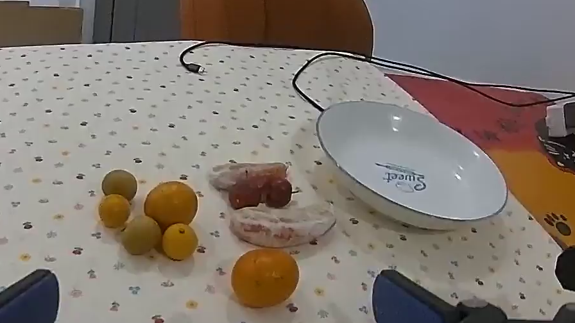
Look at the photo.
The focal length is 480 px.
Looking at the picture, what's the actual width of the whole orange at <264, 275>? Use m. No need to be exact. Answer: 0.04 m.
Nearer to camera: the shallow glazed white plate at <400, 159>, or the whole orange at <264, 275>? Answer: The whole orange.
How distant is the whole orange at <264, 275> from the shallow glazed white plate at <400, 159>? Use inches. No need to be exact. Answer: 11 in.
